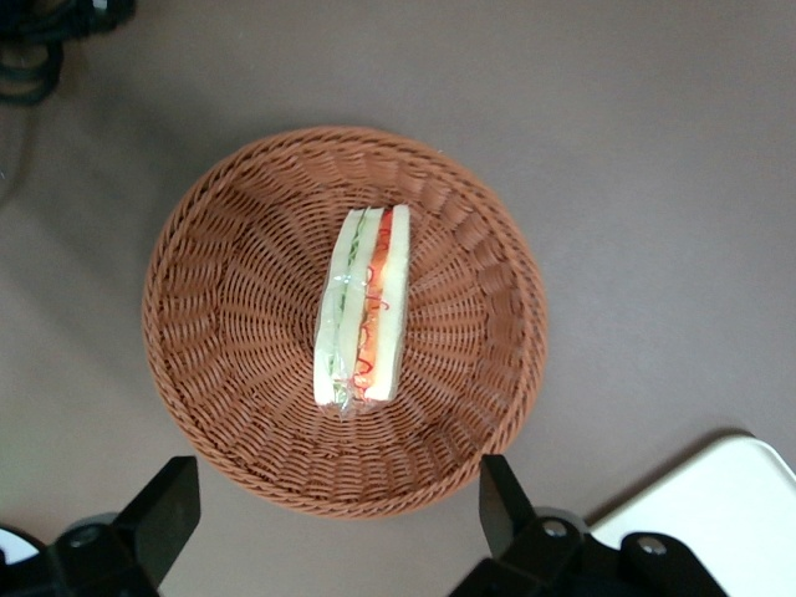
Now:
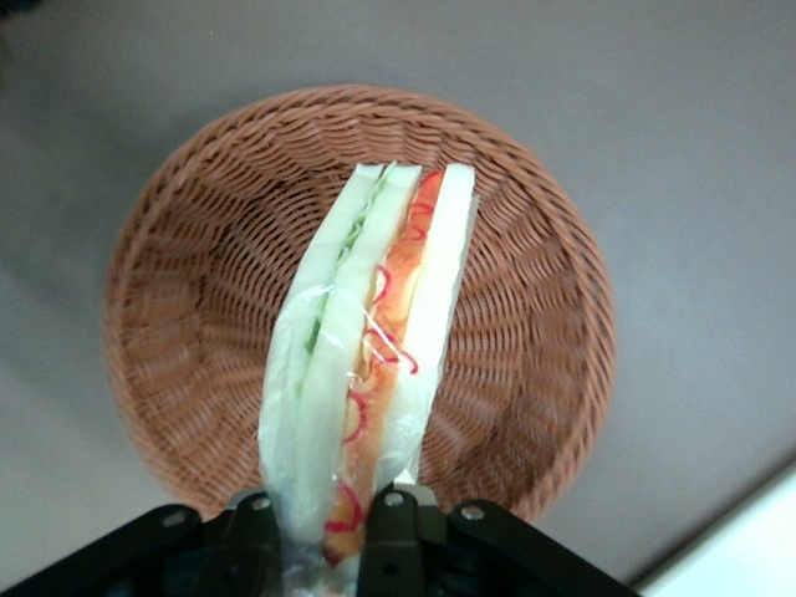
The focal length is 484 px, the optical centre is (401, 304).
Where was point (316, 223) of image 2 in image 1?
[322, 229]
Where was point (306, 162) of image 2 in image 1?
[319, 179]
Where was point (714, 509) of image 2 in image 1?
[621, 489]
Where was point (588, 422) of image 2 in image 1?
[520, 404]
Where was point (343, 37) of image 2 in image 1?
[358, 82]
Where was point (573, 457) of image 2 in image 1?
[507, 430]
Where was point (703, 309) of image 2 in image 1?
[625, 327]
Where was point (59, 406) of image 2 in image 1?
[91, 356]
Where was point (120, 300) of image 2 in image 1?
[160, 275]
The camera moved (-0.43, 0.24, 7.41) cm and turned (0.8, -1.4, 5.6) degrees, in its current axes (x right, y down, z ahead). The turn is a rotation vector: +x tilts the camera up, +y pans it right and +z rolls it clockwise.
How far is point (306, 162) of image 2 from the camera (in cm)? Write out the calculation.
In image 1: (319, 179)
Lens distortion: small
Corrected for the turn = (319, 179) rotated by (-0.8, 1.4, -5.6) degrees = (320, 195)
Shift in y = 195 - 162 = 33 px
Pixels from centre = 195 - 304 = -109 px
Depth = (focal length * move down - pixels from centre * move ahead) / shift = (484 * 0.24 - (-109) * 7.41) / 33 = (116.16 - (-807.69)) / 33 = 923.85 / 33 = 28.0 cm
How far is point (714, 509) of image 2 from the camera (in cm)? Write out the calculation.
In image 1: (621, 489)
Lens distortion: small
Corrected for the turn = (621, 489) rotated by (-0.8, 1.4, -5.6) degrees = (654, 476)
Shift in x = 654 - 714 = -60 px
Pixels from centre = 654 - 401 = 253 px
Depth = (focal length * move right - pixels from centre * move ahead) / shift = (484 * (-0.43) - 253 * 7.41) / (-60) = (-208.12 - 1874.73) / (-60) = -2082.85 / (-60) = 34.7 cm
